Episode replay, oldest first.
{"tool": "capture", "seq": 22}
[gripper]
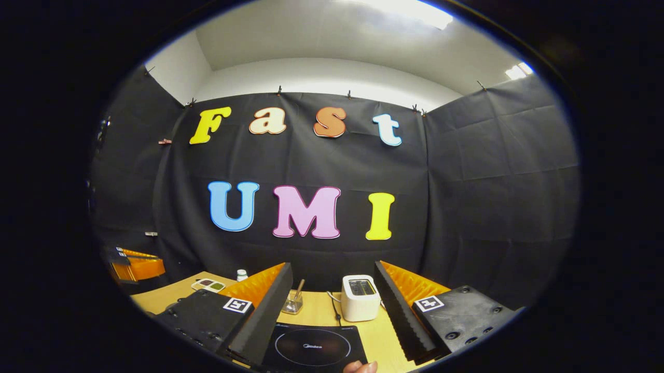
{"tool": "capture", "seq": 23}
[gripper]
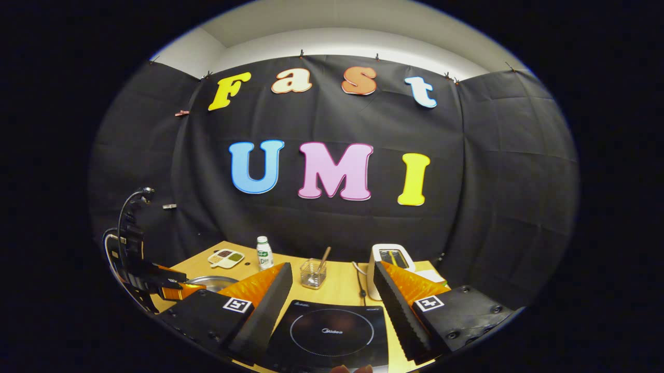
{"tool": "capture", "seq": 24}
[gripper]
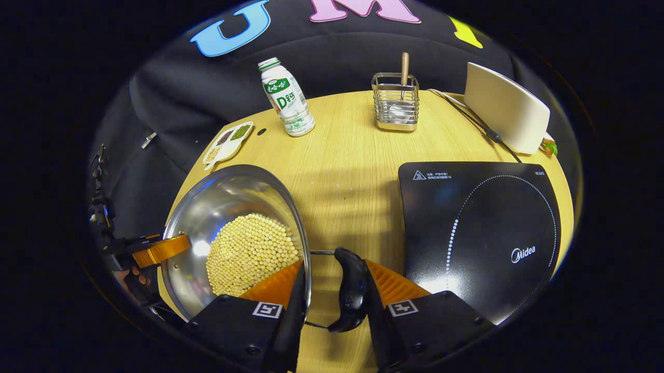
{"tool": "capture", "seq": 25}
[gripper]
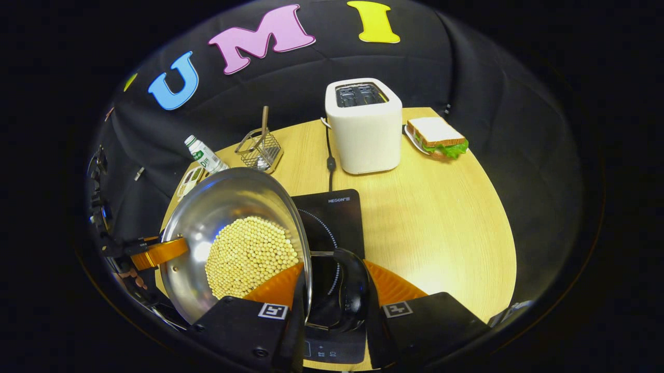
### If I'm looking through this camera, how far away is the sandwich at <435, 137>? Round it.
0.29 m

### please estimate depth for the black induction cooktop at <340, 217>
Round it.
0.25 m

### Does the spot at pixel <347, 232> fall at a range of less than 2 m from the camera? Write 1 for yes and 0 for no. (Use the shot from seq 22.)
1

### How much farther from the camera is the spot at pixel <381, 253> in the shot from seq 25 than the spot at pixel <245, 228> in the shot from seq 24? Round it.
0.04 m

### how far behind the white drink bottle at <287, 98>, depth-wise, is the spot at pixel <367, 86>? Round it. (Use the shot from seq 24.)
0.23 m

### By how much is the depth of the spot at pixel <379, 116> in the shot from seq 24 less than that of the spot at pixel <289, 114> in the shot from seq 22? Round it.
0.74 m

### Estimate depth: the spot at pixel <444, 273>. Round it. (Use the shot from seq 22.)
0.74 m

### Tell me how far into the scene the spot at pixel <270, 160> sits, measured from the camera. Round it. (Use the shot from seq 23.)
0.84 m

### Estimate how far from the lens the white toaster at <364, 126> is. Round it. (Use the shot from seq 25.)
0.24 m

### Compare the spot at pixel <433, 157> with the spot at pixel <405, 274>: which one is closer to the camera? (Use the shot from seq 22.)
The spot at pixel <405, 274>

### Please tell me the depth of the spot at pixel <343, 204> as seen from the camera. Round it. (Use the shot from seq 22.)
0.96 m

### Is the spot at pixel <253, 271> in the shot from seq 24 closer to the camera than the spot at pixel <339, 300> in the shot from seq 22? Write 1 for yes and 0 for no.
1

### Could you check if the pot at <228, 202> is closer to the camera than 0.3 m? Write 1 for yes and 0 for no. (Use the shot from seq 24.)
1

